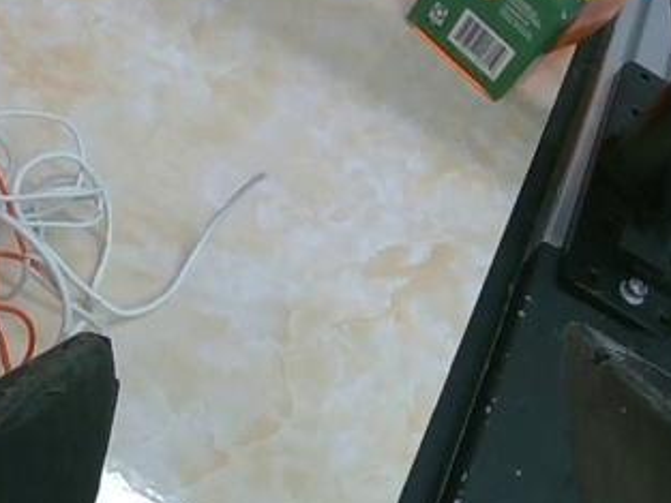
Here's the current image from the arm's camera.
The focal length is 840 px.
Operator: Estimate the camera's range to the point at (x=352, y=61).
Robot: I'd estimate 43.1 cm.
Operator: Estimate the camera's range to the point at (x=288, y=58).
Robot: I'd estimate 41.4 cm.
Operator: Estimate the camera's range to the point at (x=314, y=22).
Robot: I'd estimate 43.6 cm.
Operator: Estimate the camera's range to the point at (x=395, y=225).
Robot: I'd estimate 37.9 cm.
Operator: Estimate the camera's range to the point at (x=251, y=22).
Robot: I'd estimate 41.7 cm.
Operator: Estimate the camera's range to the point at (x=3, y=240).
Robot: I'd estimate 30.2 cm.
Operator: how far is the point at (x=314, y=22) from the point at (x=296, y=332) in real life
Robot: About 18.6 cm, straight-line.
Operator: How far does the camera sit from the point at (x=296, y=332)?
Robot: Approximately 32.8 cm.
